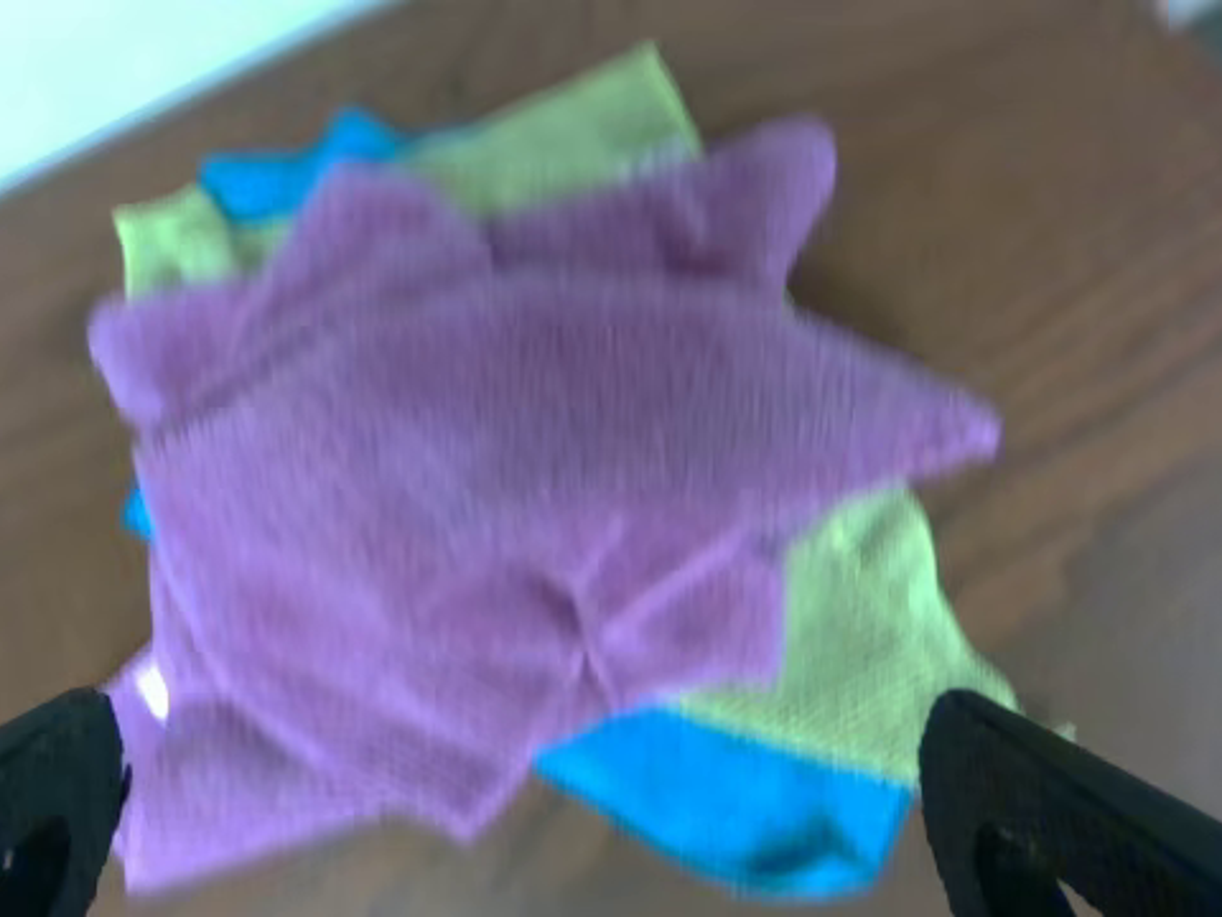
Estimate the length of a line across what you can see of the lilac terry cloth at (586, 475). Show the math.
Physical size ~ 25.6 cm
Opposite edges: (159, 541), (992, 413)
Size in pixels = sqrt((992 - 159)**2 + (541 - 413)**2) = 843 px
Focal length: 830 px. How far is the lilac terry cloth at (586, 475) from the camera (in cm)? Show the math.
Distance = focal length * physical size / size in pixels = 830 * 25.6 / 843 = 25.2 cm
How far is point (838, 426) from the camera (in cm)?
22.1
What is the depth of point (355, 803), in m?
0.268
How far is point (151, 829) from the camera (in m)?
0.268
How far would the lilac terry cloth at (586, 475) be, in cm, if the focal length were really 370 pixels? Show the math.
Distance = focal length * physical size / size in pixels = 370 * 25.6 / 843 = 11.2 cm
